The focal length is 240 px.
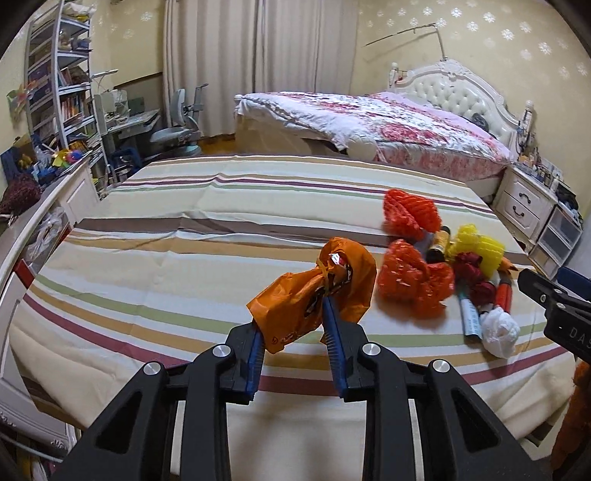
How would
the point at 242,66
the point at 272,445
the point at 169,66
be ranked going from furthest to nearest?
1. the point at 242,66
2. the point at 169,66
3. the point at 272,445

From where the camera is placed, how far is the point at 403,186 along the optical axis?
390mm

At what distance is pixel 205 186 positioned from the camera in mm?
359

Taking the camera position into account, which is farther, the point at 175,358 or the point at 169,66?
the point at 169,66

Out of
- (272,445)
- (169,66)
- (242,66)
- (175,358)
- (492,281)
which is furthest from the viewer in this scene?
(242,66)

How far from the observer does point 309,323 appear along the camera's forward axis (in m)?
0.12

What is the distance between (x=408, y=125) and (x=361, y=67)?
2.74 meters

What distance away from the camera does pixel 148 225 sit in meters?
0.28

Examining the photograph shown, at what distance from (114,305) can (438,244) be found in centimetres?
35.2

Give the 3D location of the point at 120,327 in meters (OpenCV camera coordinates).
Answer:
(-0.160, 0.078, 0.159)

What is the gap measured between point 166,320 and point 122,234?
0.18 m

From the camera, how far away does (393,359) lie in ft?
0.22

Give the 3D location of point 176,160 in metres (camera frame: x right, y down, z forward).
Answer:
(-0.280, -0.191, 0.479)

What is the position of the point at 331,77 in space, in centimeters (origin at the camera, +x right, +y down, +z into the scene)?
(48.4, -223.3, 263.5)

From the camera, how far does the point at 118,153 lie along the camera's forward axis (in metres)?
1.44

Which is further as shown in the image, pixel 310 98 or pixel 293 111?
pixel 310 98

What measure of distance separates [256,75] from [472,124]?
2349 mm

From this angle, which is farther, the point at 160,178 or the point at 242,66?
the point at 242,66

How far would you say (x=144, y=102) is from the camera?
1.97 meters

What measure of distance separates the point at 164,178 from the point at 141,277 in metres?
0.27

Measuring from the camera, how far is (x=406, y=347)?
162 millimetres

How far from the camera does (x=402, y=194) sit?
0.860 feet

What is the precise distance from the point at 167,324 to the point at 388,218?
26.2 cm
